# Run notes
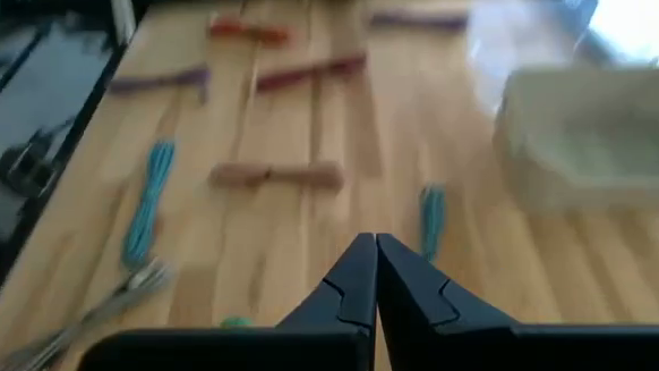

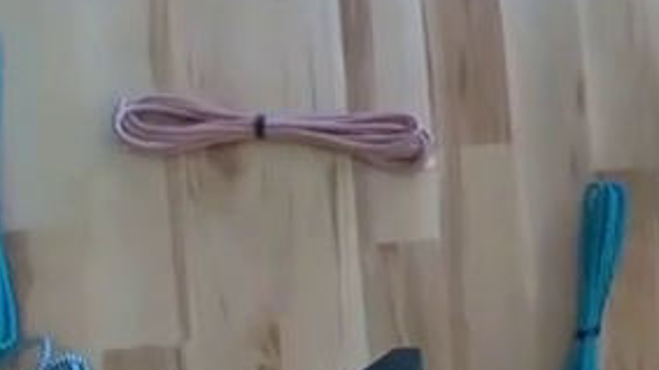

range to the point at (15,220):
0.42 m
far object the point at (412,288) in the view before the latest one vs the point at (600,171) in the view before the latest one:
the point at (600,171) in the view before the latest one
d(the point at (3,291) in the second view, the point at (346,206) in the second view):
0.17 m
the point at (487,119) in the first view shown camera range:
0.45 m
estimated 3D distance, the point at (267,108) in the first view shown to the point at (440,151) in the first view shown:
0.24 m
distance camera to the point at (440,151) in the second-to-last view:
0.43 m
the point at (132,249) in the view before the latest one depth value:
0.39 m
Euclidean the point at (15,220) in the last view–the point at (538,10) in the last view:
0.30 m
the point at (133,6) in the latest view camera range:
0.43 m
